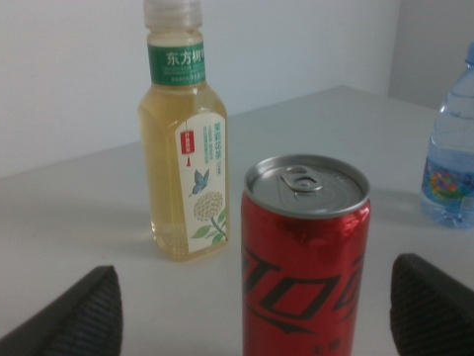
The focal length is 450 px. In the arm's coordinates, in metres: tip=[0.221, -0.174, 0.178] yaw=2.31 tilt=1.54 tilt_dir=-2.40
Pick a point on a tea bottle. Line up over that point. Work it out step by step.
Tea bottle: at (183, 148)
Spot straight below the gripper: below the image
Offset right in the image ≈ -0.048 m
Offset up in the image ≈ 0.216 m
Image right, in the arm's axes = (cos(yaw), sin(yaw)) = (cos(2.31), sin(2.31)) = (-0.674, 0.739)
Image up, in the arm's axes = (-sin(yaw), cos(yaw)) = (-0.739, -0.674)
Move = offset right * image right + offset up * image up = -0.048 * (-0.674, 0.739) + 0.216 * (-0.739, -0.674) = (-0.127, -0.181) m
New position = tip + move = (0.221, -0.174) + (-0.127, -0.181) = (0.094, -0.355) m
Distance to move = sqrt((-0.127)^2 + (-0.181)^2) = 0.221 m
Lined up before the move (within 0.02 m)? 0.221 >= 0.02, so no
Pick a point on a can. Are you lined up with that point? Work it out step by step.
Can: at (304, 259)
Spot straight below the gripper: below the image
Offset right in the image ≈ 0.019 m
Offset up in the image ≈ 0.048 m
Image right, in the arm's axes = (cos(yaw), sin(yaw)) = (cos(2.31), sin(2.31)) = (-0.674, 0.739)
Image up, in the arm's axes = (-sin(yaw), cos(yaw)) = (-0.739, -0.674)
Move = offset right * image right + offset up * image up = 0.019 * (-0.674, 0.739) + 0.048 * (-0.739, -0.674) = (-0.048, -0.018) m
New position = tip + move = (0.221, -0.174) + (-0.048, -0.018) = (0.173, -0.192) m
Distance to move = sqrt((-0.048)^2 + (-0.018)^2) = 0.051 m
Lined up (within 0.02 m)? 0.051 >= 0.02, so no
